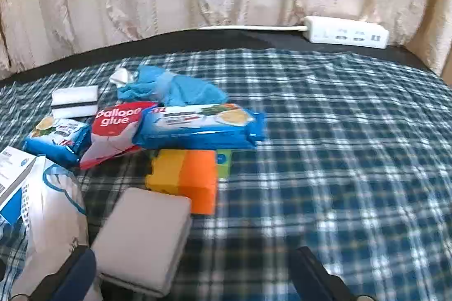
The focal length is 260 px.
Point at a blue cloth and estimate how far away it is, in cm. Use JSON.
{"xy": [155, 83], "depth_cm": 22.9}
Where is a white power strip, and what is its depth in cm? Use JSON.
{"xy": [320, 29], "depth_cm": 34.4}
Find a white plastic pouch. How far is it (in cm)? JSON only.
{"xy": [51, 202], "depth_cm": 14.2}
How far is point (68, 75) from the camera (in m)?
0.377
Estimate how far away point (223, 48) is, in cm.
35.8
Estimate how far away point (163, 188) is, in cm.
15.9
